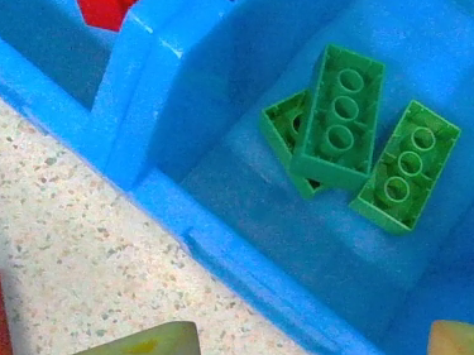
physical length of the green brick at (393, 198) (mm): 67
object width the green brick at (393, 198) (mm): 30
the green brick at (393, 198) distance from lens (mm): 251
